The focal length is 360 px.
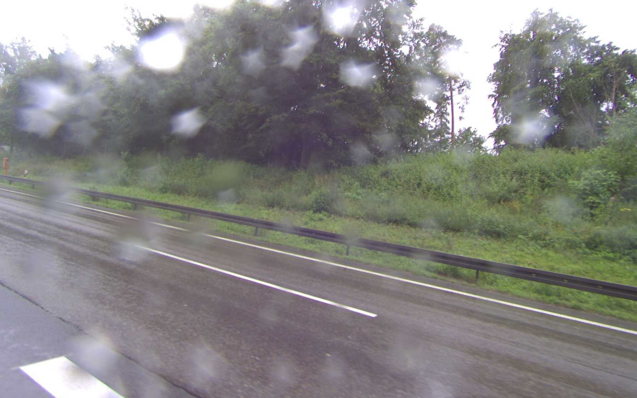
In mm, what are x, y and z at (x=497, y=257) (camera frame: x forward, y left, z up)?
(10959, -5519, -1729)

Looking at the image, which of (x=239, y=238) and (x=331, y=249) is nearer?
(x=331, y=249)

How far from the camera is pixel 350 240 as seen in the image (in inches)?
463

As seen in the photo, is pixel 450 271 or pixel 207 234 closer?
pixel 450 271

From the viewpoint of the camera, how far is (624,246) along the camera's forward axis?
10604 millimetres

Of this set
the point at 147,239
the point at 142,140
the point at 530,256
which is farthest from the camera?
the point at 142,140

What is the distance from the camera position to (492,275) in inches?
399

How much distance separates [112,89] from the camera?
25.2 m

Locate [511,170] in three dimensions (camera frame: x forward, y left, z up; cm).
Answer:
(1615, -870, 122)

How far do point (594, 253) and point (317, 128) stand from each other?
45.6 feet

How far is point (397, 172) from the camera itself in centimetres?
1828

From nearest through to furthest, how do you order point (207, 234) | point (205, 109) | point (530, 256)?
point (530, 256)
point (207, 234)
point (205, 109)

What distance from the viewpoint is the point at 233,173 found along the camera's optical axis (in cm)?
2332

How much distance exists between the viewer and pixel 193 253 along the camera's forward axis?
863 centimetres

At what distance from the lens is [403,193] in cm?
1681

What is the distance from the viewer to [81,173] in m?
27.1

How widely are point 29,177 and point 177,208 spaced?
845 inches

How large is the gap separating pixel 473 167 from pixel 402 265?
8.67m

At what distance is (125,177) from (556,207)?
23986mm

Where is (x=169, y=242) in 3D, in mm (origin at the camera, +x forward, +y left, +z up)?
(9639, 3997, -1143)

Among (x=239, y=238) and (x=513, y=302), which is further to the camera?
(x=239, y=238)

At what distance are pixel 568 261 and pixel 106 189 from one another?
2423 centimetres

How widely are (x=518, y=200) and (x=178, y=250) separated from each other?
12929 millimetres
